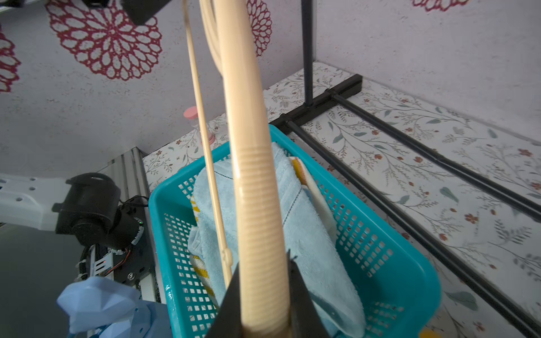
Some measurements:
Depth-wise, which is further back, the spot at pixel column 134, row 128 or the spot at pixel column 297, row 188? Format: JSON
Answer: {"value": "spot at pixel column 134, row 128"}
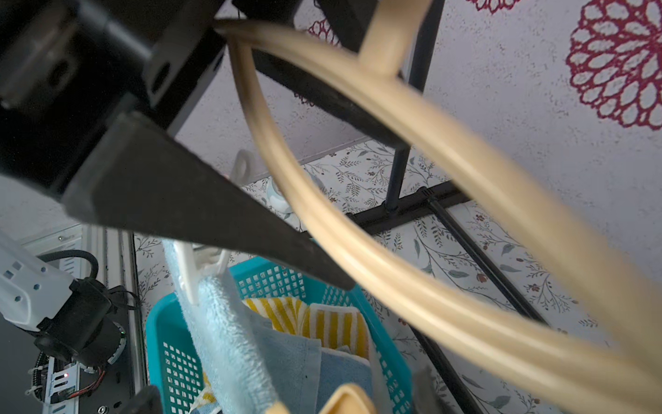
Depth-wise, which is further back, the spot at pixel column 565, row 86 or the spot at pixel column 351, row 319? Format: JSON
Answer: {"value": "spot at pixel column 565, row 86"}
